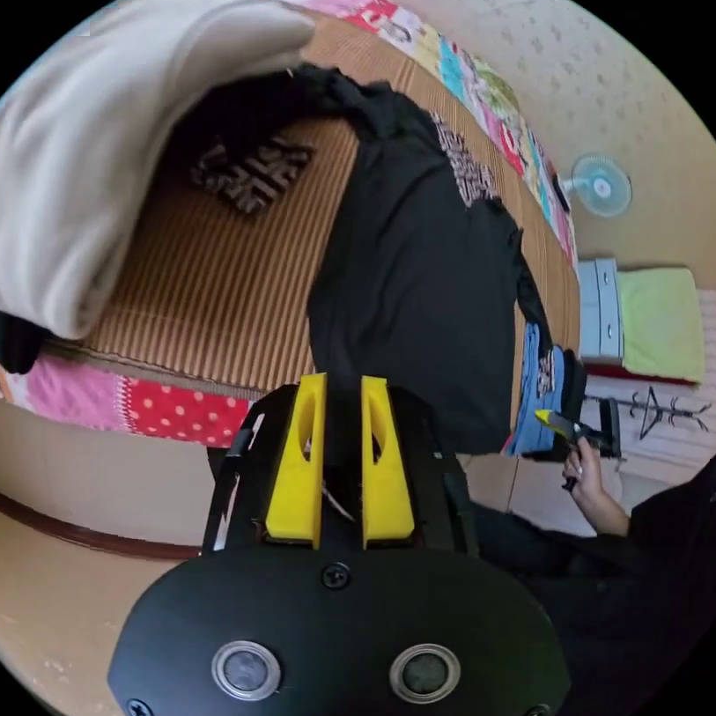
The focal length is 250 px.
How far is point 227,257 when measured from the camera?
207 mm

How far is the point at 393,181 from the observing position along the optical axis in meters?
0.30

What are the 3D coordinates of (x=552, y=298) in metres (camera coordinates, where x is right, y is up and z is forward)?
(0.719, 0.237, 0.746)

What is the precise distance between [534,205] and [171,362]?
113.3 cm

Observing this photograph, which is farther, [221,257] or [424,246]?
[424,246]

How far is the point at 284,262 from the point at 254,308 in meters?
0.06

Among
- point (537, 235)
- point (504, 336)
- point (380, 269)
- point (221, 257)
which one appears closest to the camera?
point (221, 257)

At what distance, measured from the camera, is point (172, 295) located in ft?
0.60

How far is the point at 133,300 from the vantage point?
0.16m

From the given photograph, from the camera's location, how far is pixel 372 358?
0.955 feet

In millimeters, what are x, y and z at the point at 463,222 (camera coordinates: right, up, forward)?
(190, 247, 392)

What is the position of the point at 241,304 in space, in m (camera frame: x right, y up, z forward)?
(-0.109, 0.053, 0.217)

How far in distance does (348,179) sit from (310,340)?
0.22 m

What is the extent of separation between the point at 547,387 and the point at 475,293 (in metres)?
0.43

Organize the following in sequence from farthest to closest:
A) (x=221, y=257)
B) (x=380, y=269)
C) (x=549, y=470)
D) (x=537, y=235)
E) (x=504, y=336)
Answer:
(x=549, y=470)
(x=537, y=235)
(x=504, y=336)
(x=380, y=269)
(x=221, y=257)

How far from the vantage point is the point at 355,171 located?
28.2 centimetres

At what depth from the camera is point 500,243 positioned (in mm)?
464

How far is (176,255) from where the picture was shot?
181 mm

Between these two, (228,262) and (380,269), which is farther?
(380,269)

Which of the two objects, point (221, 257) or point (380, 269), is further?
point (380, 269)

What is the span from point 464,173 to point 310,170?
342 mm

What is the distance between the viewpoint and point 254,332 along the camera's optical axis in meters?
0.23

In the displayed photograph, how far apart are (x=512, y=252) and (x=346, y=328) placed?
471mm
